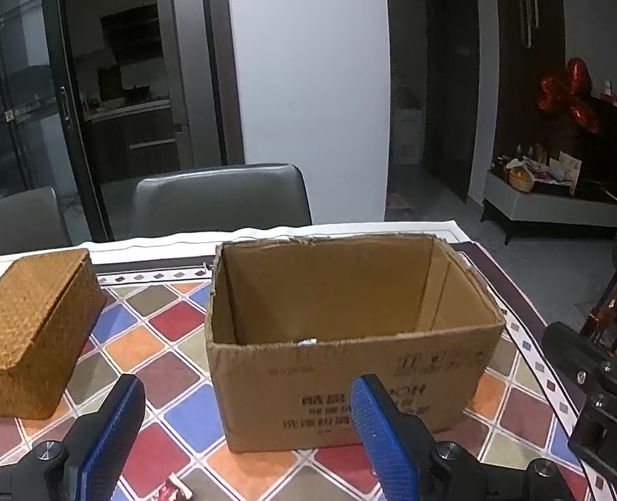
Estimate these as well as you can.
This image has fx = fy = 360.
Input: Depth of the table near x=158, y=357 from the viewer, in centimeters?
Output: 40.9 cm
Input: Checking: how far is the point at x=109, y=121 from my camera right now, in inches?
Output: 115.1 in
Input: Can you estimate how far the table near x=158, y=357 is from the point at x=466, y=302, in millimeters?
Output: 362 mm
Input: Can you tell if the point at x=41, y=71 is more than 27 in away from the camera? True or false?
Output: true
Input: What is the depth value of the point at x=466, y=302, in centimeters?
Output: 31.6 cm
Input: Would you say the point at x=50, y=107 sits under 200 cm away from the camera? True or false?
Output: true
